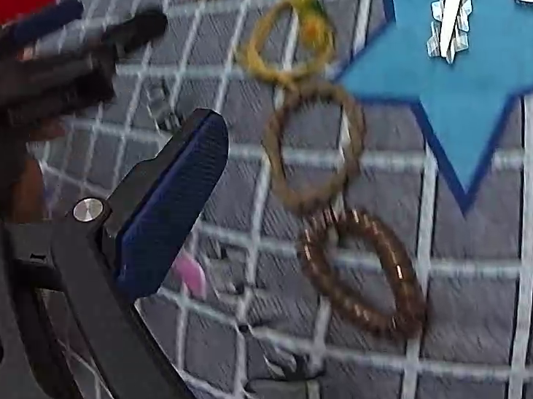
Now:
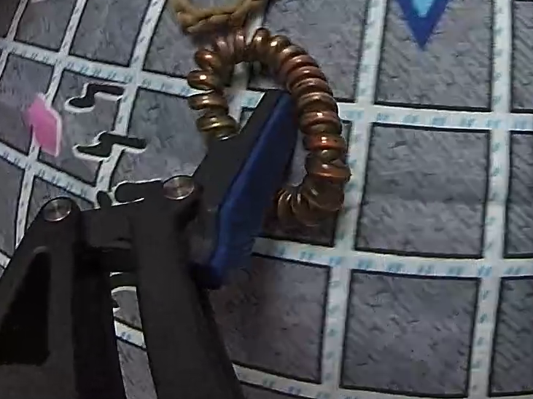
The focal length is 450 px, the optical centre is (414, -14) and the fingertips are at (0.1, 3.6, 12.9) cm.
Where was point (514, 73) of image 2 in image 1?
out of view
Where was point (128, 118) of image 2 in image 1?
[254, 270]
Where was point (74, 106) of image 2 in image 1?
[211, 260]
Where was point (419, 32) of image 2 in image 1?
[462, 201]
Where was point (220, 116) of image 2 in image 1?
[321, 266]
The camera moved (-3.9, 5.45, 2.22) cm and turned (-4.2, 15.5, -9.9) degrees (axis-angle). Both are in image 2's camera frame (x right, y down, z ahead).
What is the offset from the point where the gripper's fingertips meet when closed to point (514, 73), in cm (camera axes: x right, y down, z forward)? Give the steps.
Same point in image 1: out of view, so can't triangulate
Estimated depth ~ 12.9 cm
Right of the camera ~ 3.0 cm
Down from the camera ~ 2.6 cm
Offset = (right, down, depth) - fingertips = (3.0, 2.6, 12.9) - (0.1, 3.6, 12.9) = (2.9, -1.0, 0.0) cm
Between the fingers? maybe
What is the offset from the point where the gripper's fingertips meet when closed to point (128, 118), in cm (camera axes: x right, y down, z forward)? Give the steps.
Same point in image 1: (254, 270)
Lens distortion: too large to triangulate
Estimated depth ~ 11.9 cm
Right of the camera ~ -9.2 cm
Down from the camera ~ 4.2 cm
Offset = (right, down, depth) - fingertips = (-9.2, 4.2, 11.9) - (0.1, 3.6, 12.9) = (-9.3, 0.6, -1.0) cm
Between the fingers? no
